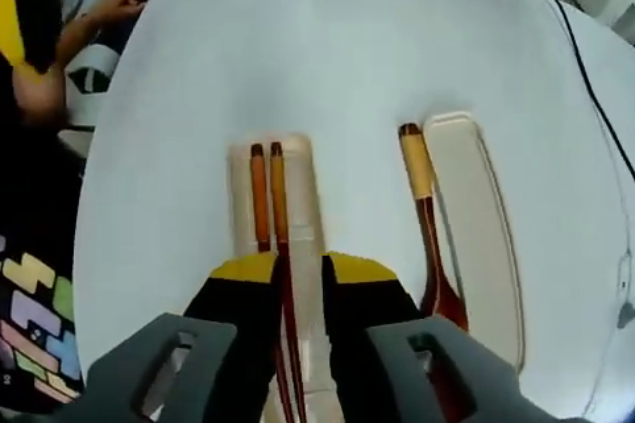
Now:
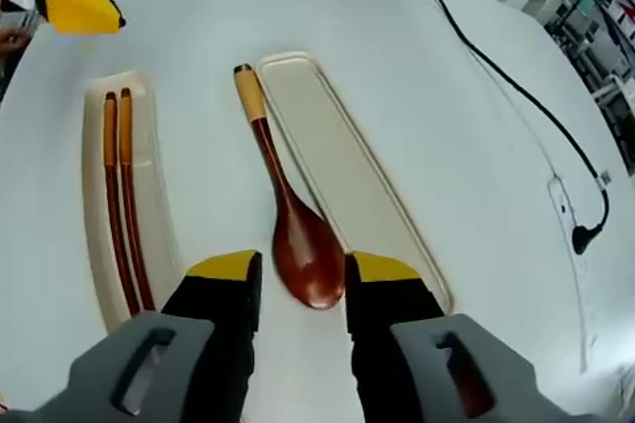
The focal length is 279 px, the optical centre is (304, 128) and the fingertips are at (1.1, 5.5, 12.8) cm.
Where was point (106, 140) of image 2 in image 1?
[256, 205]
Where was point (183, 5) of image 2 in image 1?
[327, 26]
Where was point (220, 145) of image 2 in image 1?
[384, 221]
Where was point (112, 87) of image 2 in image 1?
[260, 139]
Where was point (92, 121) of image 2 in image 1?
[239, 180]
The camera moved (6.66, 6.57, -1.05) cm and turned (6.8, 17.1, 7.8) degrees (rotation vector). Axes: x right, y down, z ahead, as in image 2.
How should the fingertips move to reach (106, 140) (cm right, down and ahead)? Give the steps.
Same point in image 1: (256, 205)
Lens distortion: significant, but it mostly cancels in the depth
Corrected for the turn = (256, 205) rotated by (-6.8, -17.1, -7.8) degrees = (174, 265)
Shift in y = 265 - 140 = 125 px
Pixels from centre = 265 - 128 = 137 px
Depth = (focal length × move down - pixels from centre × move ahead) / shift = (279 × 6.57 - 137 × (-1.05)) / 125 = (1833.03 - (-143.85)) / 125 = 1976.88 / 125 = 15.8 cm
Right of the camera ≈ -13.8 cm
Down from the camera ≈ 0.8 cm
From the fingertips = (right, down, depth) - fingertips = (-13.8, 0.8, 15.8) - (1.1, 5.5, 12.8) = (-14.9, -4.7, 3.0) cm
Between the fingers? no
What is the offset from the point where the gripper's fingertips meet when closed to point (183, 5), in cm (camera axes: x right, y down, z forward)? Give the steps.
Same point in image 1: (327, 26)
Lens distortion: too large to triangulate
Estimated depth ≈ 25.9 cm
Right of the camera ≈ -13.0 cm
Down from the camera ≈ -13.3 cm
From the fingertips = (right, down, depth) - fingertips = (-13.0, -13.3, 25.9) - (1.1, 5.5, 12.8) = (-14.1, -18.8, 13.1) cm
Between the fingers? no
